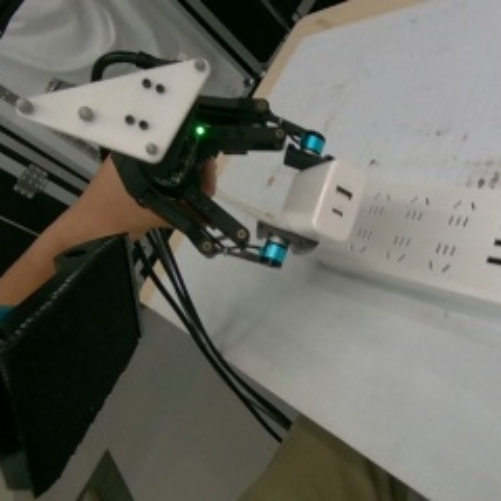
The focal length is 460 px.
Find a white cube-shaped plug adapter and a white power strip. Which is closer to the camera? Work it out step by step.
White cube-shaped plug adapter: at (324, 201), depth ≈ 26.1 cm
White power strip: at (462, 245), depth ≈ 33.4 cm
Compare the depths: 26.1 < 33.4
Answer: white cube-shaped plug adapter
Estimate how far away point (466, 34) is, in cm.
49.1
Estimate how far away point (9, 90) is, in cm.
162.8
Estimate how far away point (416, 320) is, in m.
0.363
